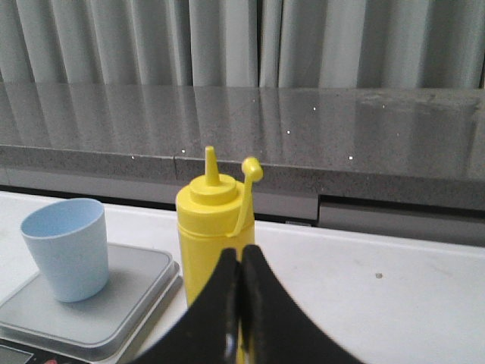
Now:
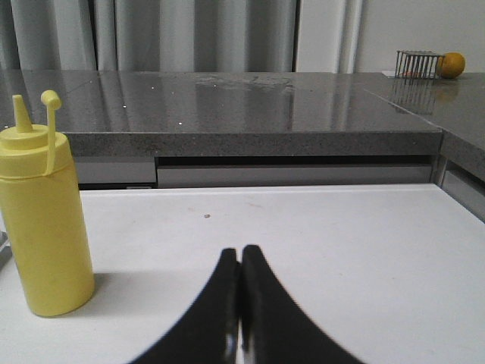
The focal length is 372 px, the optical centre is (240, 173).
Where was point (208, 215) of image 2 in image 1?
[381, 275]
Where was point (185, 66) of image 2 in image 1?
[346, 81]
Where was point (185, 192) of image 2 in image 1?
[349, 236]
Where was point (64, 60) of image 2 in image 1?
[229, 74]
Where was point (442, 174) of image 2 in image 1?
out of view
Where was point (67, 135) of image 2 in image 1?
[235, 164]
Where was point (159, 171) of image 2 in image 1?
[322, 208]
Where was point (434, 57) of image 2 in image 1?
out of view
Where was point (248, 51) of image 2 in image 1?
[425, 64]
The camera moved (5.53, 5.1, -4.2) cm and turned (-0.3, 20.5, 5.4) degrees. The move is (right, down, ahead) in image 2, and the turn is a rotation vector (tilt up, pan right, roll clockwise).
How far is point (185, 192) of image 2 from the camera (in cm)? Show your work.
In image 1: (349, 236)
Lens distortion: small
With the camera's turn undone = (349, 236) rotated by (0.3, -20.5, -5.4) degrees = (218, 228)
Disparity in y = 228 - 192 = 36 px
Pixels from centre = 228 - 173 = 55 px
Depth = (focal length * move down - pixels from centre * move ahead) / disparity = (372 * 5.1 - 55 * (-4.2)) / 36 = (1897.2 - (-231)) / 36 = 2128.2 / 36 = 59.1 cm
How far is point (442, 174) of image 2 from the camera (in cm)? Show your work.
In image 1: out of view, so can't triangulate
Depth: about 61.1 cm
